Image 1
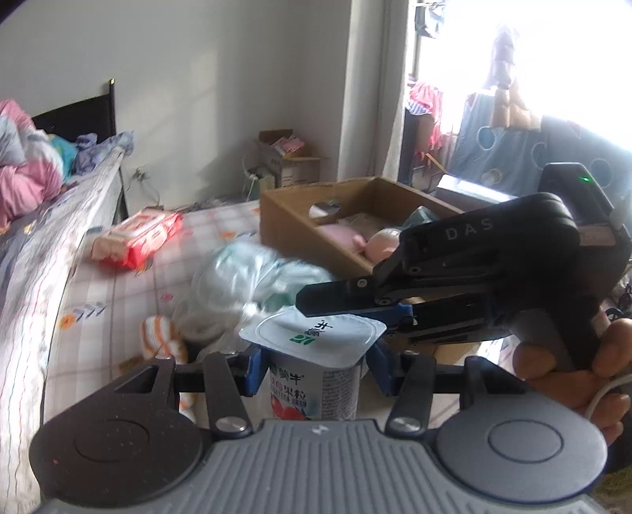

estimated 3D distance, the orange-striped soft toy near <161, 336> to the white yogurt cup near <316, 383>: 8.6 inches.
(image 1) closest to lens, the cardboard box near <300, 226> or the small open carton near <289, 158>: The cardboard box.
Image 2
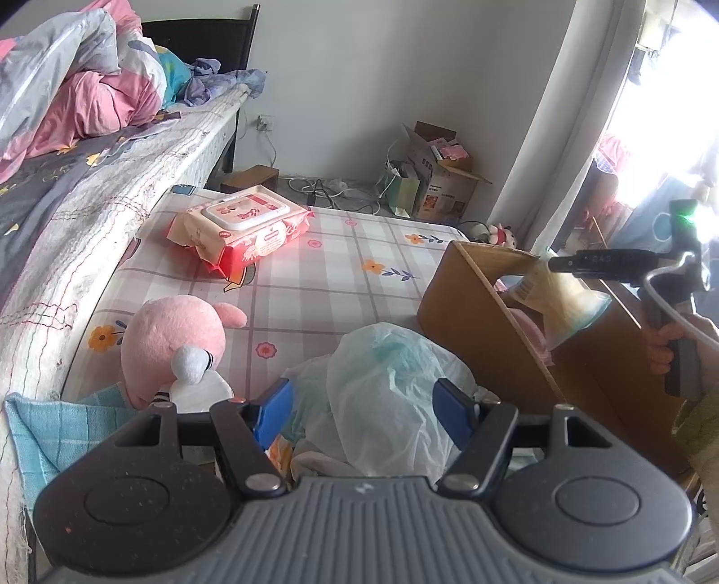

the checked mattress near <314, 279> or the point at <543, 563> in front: The point at <543, 563>.
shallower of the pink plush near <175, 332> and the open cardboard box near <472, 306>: The pink plush.
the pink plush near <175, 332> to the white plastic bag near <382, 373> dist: 6.2 inches.
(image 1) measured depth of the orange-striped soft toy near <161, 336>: 10.4 inches.
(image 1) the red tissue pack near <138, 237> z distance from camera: 18.2 inches.
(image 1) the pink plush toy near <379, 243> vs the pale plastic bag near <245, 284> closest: The pale plastic bag.
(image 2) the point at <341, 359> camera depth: 9.6 inches.
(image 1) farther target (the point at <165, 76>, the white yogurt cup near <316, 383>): The point at <165, 76>.
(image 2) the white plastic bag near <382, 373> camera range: 8.4 inches.
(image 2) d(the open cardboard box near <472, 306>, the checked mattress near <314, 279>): 8.2 inches.
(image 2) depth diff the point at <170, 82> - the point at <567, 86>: -9.2 inches.
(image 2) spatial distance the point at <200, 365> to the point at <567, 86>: 70.9 inches.
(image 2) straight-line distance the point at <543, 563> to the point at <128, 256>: 18.6 inches.
